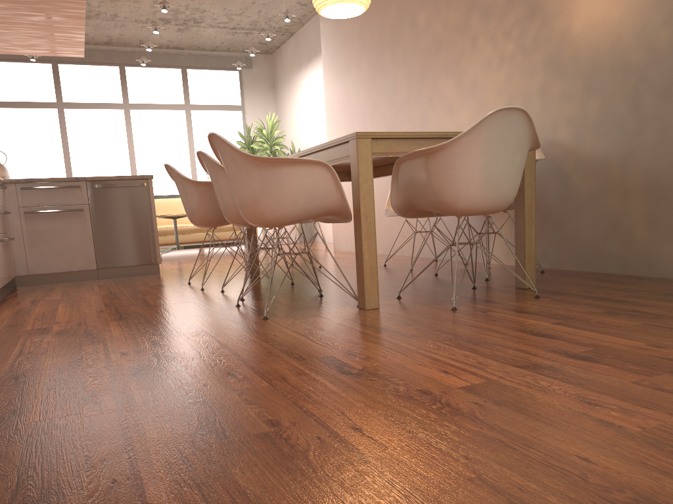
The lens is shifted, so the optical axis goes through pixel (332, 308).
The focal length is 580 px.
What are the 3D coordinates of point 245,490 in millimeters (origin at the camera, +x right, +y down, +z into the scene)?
(-149, 312, 992)

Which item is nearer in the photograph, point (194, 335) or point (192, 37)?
point (194, 335)

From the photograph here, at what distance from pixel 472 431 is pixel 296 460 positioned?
1.21 feet

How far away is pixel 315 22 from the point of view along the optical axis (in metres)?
8.73

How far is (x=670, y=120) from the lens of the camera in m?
3.04

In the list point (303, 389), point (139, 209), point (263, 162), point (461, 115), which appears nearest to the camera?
point (303, 389)

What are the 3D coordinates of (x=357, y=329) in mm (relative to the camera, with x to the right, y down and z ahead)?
(101, 83, 2299)

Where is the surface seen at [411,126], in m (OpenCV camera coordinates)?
(0.73, -1.68, 5.33)

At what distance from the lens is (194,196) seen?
3.88 meters

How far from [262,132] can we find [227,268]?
170 inches

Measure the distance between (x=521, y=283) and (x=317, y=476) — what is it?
2.36 meters

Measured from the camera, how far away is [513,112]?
97.4 inches

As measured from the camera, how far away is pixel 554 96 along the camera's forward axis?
374 centimetres

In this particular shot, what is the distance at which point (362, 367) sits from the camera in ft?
5.66

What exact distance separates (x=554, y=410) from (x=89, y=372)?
55.1 inches

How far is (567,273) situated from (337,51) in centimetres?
421

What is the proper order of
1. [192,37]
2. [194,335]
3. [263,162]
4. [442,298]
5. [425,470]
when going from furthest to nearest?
[192,37] → [442,298] → [263,162] → [194,335] → [425,470]

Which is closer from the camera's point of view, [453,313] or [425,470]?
[425,470]

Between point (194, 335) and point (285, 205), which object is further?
point (285, 205)

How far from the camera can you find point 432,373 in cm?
163

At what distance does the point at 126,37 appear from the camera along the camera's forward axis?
9193mm

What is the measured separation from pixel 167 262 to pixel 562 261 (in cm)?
456

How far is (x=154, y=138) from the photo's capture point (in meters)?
10.0
